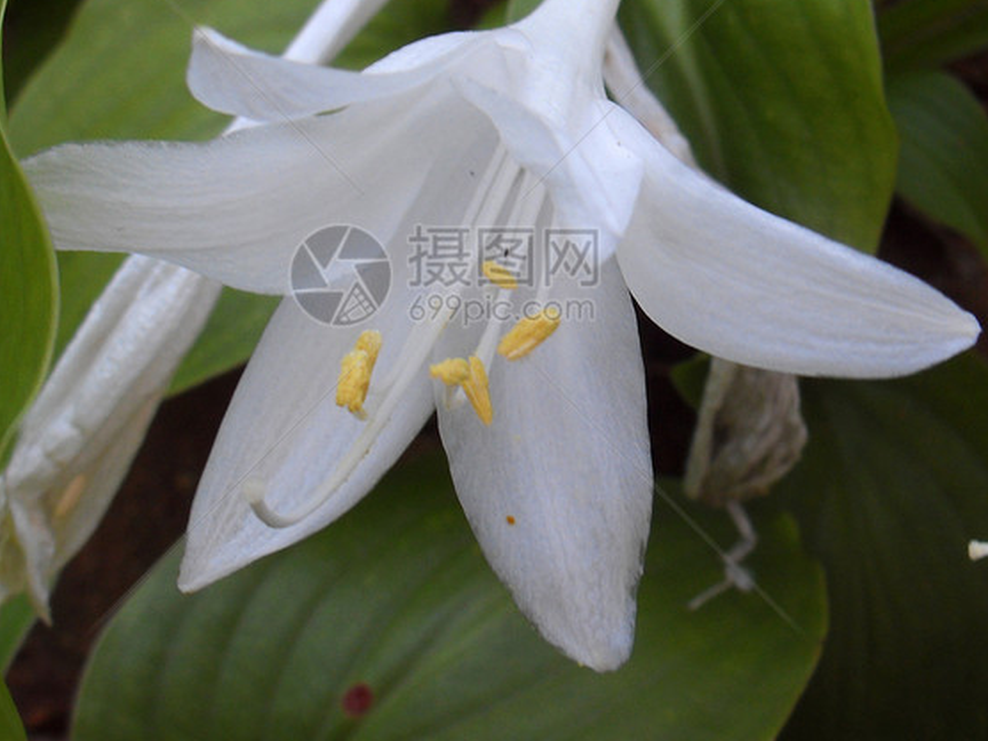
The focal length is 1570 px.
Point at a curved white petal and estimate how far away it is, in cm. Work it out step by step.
Location: (251, 187)
Endpoints: (48, 223), (482, 137)
Size in pixels = sqrt((482 - 48)^2 + (223 - 137)^2) = 442 px
Real size: about 4.6 cm
Depth = focal length * real size / size in pixels = 1570 * 4.6 / 442 = 16.3 cm
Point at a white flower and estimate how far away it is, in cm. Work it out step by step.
Location: (496, 358)
Endpoints: (48, 215), (965, 343)
Size in pixels = sqrt((965 - 48)^2 + (343 - 215)^2) = 926 px
Real size: about 9.7 cm
Depth = focal length * real size / size in pixels = 1570 * 9.7 / 926 = 16.4 cm
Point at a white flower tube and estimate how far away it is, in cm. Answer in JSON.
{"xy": [176, 295], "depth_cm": 18.3}
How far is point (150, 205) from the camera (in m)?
0.156
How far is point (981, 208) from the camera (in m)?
0.241
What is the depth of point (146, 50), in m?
0.237
